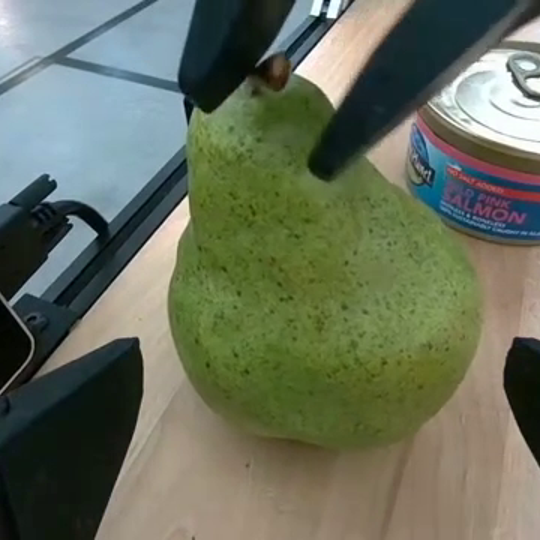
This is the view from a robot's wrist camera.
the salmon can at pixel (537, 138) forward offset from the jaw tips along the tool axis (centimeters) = 7.3
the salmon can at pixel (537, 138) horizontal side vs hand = right
